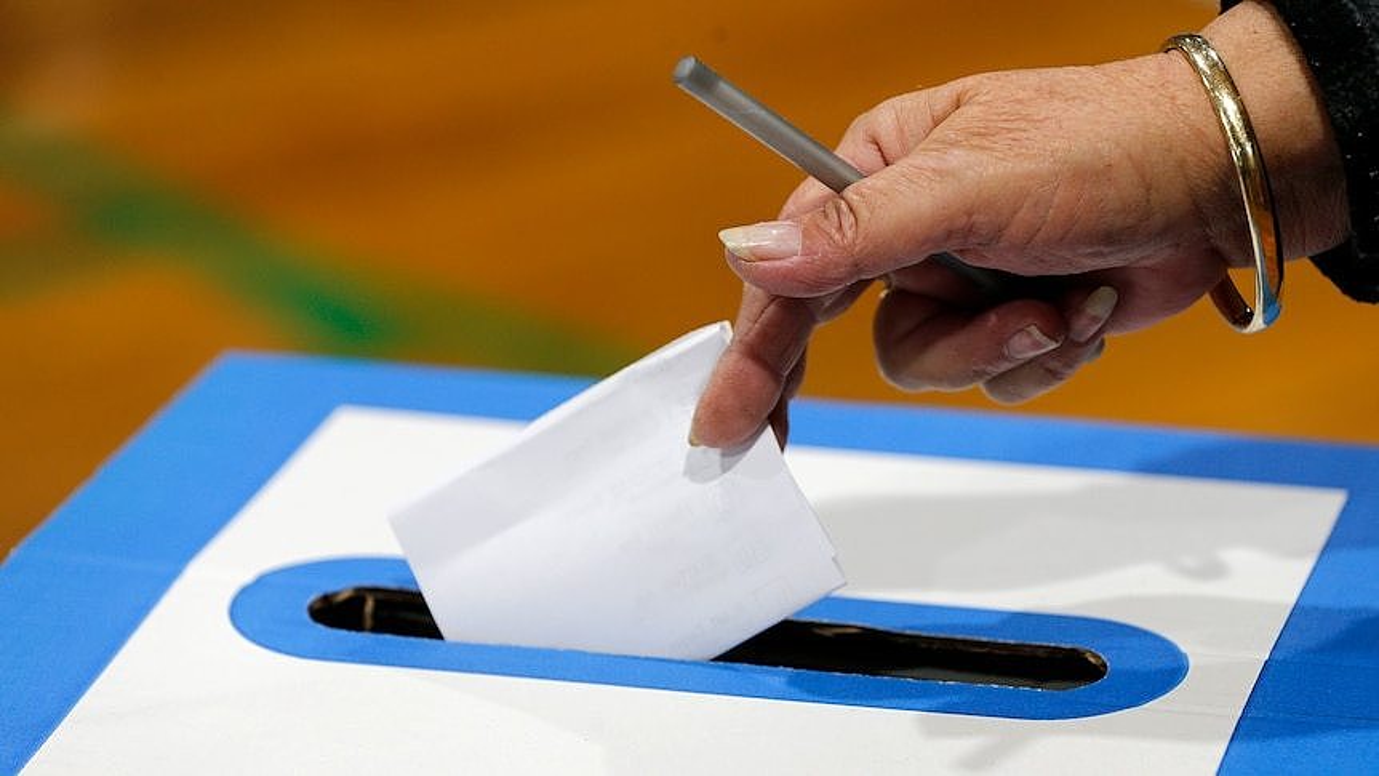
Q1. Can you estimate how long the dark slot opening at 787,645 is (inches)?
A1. That's around 7.6 in.

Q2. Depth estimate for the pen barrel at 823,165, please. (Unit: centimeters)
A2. The camera is 66.2 cm from the pen barrel at 823,165.

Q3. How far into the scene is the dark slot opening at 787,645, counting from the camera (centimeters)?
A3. It's 73.9 cm away.

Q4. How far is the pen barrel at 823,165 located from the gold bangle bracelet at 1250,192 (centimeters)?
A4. The distance is about 9.4 cm.

